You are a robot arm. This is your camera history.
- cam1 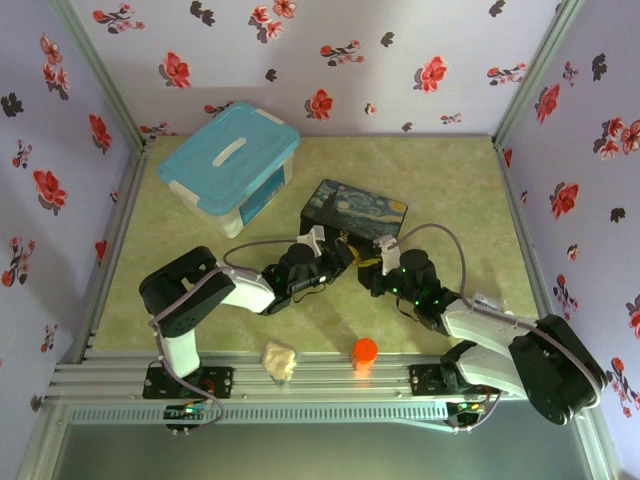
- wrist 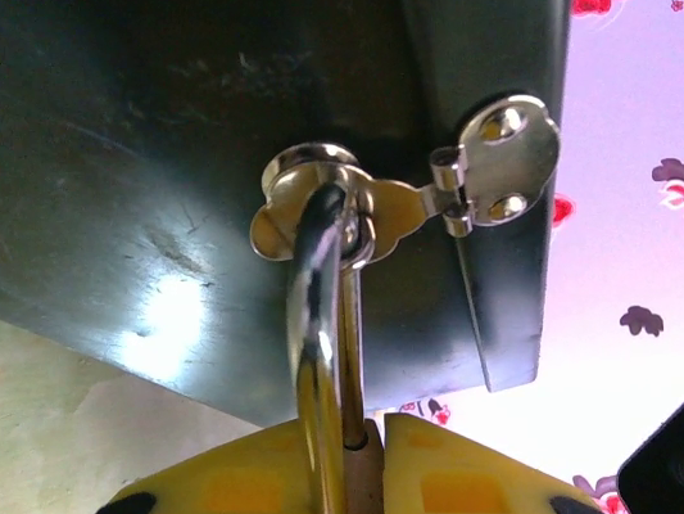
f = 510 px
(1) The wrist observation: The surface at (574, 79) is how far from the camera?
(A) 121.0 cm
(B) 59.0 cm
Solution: B
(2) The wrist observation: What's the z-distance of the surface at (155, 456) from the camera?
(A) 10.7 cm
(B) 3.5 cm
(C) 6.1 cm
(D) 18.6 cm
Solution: D
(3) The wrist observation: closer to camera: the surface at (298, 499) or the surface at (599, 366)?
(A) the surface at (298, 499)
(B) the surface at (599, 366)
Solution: A
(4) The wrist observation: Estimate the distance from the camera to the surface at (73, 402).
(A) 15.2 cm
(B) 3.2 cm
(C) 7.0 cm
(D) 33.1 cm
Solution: A
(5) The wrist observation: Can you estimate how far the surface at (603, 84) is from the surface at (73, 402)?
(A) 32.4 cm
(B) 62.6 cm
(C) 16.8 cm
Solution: B
